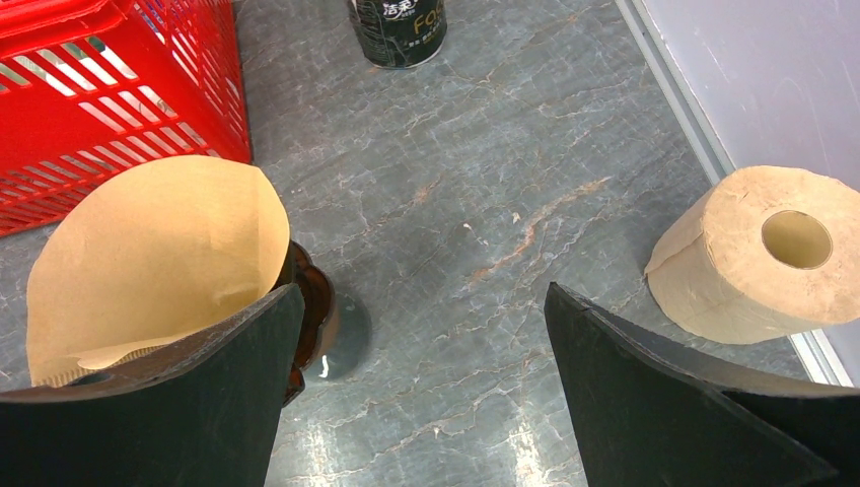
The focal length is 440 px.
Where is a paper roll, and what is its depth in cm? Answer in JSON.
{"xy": [754, 268], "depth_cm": 27.9}
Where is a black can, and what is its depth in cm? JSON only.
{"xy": [402, 25], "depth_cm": 43.0}
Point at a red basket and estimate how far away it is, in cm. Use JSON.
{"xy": [121, 78], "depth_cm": 30.2}
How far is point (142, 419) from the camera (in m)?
0.066
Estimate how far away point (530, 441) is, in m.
0.358
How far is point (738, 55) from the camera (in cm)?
40.4
